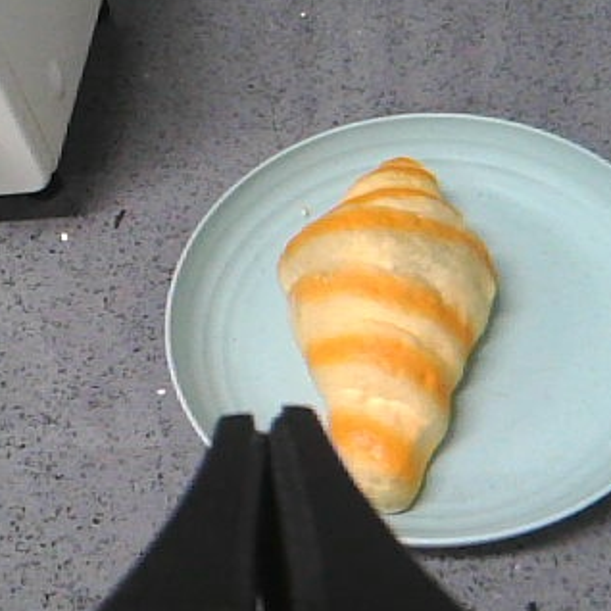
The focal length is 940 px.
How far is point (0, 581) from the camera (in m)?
0.34
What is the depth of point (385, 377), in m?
0.32
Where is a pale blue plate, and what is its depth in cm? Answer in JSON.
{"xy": [581, 379], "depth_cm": 34.8}
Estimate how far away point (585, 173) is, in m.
0.39
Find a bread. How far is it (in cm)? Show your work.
Position in the image: (389, 279)
Edge pixels: (307, 366), (492, 301)
Apparent span = √((492 − 307)² + (366 − 301)²) = 196 px
Real span ≈ 7.3 cm
Depth = focal length × real span / apparent span = 940 × 7.3 / 196 = 35.0 cm
